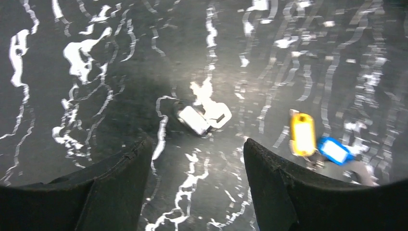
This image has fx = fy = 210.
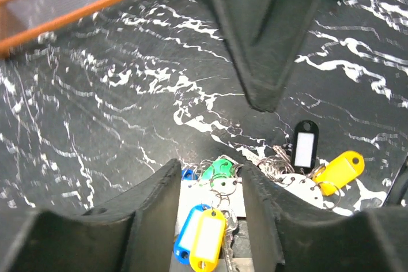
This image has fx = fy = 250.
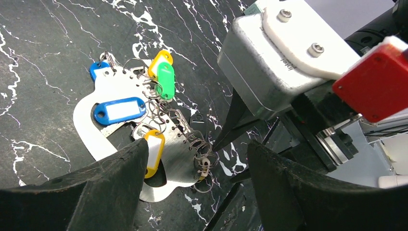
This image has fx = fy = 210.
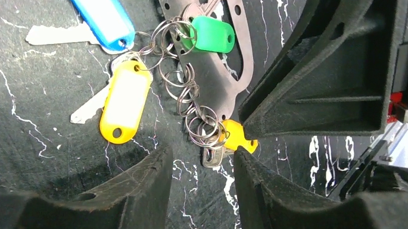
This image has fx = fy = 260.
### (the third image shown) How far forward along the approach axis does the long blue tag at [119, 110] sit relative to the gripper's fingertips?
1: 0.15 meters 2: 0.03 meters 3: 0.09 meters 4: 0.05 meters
4: 0.05 meters

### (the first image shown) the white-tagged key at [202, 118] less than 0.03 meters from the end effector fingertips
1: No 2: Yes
1: No

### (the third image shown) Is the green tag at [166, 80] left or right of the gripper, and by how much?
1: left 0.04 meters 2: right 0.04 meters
1: left 0.04 meters

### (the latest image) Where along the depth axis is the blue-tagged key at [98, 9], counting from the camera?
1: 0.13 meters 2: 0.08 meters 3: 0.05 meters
1: 0.13 meters

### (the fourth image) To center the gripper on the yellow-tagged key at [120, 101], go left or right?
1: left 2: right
1: left

